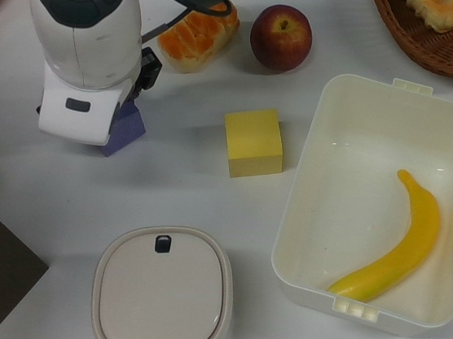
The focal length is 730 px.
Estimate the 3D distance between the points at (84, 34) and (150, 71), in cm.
25.6
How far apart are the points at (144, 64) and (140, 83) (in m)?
0.05
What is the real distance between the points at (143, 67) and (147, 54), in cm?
1.5
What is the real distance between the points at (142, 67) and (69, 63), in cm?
20.0
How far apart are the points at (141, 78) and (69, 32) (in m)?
0.29
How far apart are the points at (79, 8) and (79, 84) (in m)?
0.13
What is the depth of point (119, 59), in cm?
61.7
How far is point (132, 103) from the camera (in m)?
0.88
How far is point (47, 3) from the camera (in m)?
0.54
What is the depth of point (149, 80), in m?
0.83
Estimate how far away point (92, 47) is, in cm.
57.2
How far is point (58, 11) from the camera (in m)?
0.54
